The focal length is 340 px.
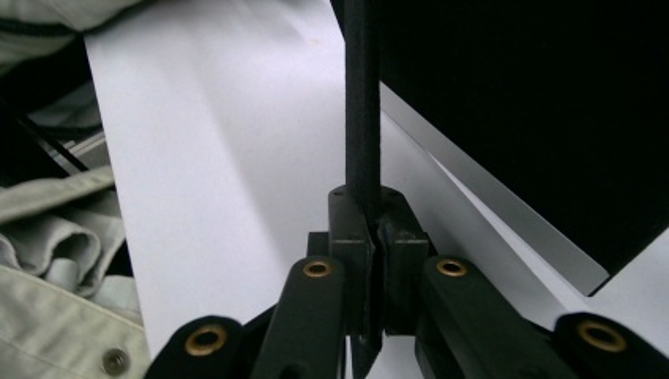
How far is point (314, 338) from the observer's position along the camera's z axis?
0.053 metres

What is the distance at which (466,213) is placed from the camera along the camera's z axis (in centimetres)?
16.6

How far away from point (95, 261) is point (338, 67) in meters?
0.236

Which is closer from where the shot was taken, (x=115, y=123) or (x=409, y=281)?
(x=409, y=281)

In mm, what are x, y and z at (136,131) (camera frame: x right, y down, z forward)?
(-143, -41, 246)

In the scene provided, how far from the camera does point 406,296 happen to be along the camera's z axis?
7.9 cm

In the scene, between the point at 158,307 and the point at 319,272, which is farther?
the point at 158,307

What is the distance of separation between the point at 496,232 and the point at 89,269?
28.9 cm

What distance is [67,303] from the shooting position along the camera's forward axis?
0.770ft

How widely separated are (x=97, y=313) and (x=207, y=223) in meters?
0.124

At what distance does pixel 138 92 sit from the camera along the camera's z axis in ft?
0.875

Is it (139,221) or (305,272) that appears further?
(139,221)

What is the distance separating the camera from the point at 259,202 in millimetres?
194

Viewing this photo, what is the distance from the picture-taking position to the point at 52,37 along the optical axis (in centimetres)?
30.9

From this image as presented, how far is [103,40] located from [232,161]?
0.215m

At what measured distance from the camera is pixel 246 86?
0.243m

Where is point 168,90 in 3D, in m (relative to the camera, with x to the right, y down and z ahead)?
(-0.126, -0.075, 0.259)
